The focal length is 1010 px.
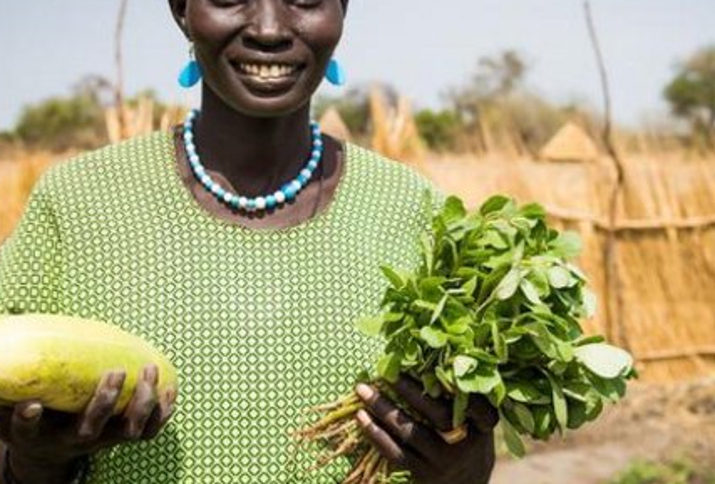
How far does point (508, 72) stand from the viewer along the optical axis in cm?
5277

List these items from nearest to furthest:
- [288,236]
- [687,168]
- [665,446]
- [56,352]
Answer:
[56,352] < [288,236] < [665,446] < [687,168]

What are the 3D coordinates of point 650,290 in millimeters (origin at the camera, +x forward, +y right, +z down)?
(8575, 2508, 416)

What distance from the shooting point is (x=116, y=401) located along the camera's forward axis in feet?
4.84

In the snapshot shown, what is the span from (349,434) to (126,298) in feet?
1.47

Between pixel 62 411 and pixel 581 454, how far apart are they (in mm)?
6156

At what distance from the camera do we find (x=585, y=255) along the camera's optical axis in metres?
8.52

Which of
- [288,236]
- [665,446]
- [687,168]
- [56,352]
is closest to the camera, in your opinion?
[56,352]

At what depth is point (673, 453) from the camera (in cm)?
700

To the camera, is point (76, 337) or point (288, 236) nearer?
point (76, 337)

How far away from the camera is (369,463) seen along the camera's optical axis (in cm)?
174

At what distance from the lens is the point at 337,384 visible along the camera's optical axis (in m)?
1.77

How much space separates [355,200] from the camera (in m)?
1.95

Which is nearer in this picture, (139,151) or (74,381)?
(74,381)

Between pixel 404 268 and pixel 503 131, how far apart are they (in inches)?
271

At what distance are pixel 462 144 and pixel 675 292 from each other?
223 centimetres

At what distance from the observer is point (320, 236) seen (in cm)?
187

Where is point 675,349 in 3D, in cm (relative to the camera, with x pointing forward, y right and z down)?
(856, 272, 91)

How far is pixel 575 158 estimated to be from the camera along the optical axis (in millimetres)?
8522

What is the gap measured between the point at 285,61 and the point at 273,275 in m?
0.38

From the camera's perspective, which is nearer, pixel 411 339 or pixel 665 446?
pixel 411 339

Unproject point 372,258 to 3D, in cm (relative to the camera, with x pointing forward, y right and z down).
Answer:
(188, 3, 3)

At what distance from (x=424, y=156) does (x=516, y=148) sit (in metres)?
0.86
